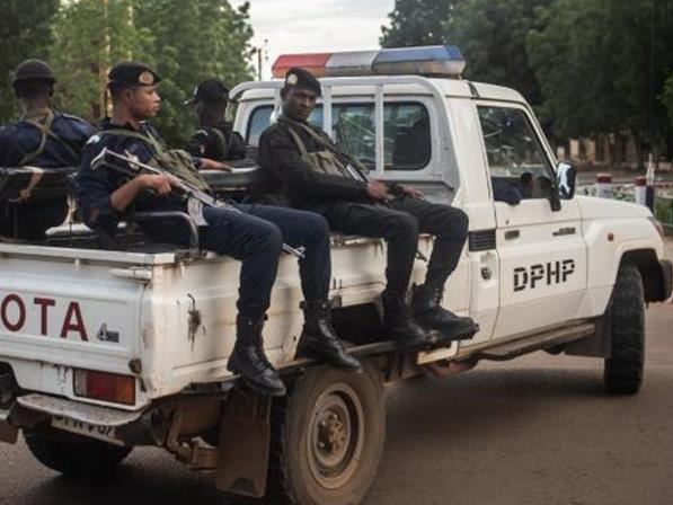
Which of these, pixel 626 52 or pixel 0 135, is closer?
pixel 0 135

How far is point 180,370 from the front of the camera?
14.0 feet

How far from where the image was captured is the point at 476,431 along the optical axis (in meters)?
6.74

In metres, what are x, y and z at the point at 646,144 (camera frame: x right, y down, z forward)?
(7.07, -2.47, 27.22)

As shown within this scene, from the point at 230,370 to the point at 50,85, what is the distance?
192 cm

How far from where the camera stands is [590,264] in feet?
23.4

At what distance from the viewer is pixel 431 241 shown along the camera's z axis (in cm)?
556

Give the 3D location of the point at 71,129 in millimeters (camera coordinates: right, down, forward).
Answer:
(-1246, -580, 5441)

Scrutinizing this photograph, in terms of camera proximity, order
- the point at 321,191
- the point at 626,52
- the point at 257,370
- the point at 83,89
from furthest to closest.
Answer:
1. the point at 83,89
2. the point at 626,52
3. the point at 321,191
4. the point at 257,370

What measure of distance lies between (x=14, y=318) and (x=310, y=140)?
1657 millimetres

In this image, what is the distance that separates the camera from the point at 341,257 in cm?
510

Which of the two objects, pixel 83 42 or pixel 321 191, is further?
pixel 83 42

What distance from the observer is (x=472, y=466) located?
5.94 m

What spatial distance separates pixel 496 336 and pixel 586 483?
3.22 ft

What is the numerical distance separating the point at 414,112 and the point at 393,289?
130 centimetres

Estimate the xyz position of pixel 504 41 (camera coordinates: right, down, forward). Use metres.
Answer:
(5.19, -6.55, 36.43)

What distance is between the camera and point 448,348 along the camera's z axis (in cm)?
591

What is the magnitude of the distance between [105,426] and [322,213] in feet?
5.25

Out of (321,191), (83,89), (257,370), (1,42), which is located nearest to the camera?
(257,370)

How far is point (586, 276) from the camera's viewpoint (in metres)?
7.11

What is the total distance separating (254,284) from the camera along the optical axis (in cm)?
441

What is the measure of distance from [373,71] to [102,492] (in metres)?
2.70

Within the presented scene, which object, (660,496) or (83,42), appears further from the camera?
(83,42)
